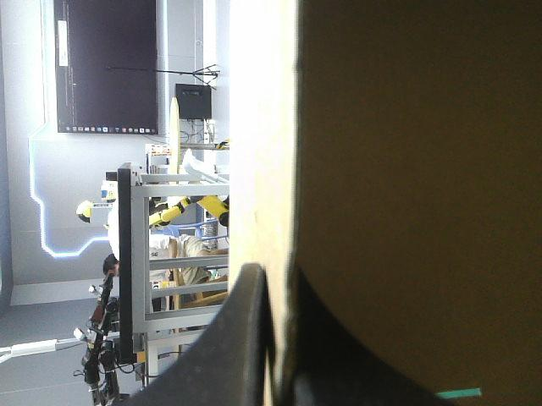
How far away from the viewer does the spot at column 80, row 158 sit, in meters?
2.25
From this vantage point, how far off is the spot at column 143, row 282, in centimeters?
107
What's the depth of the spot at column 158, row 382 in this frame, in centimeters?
6
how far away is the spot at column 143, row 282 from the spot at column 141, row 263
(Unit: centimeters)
5
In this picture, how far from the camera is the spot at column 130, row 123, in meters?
2.32
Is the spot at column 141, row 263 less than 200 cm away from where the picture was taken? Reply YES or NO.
YES
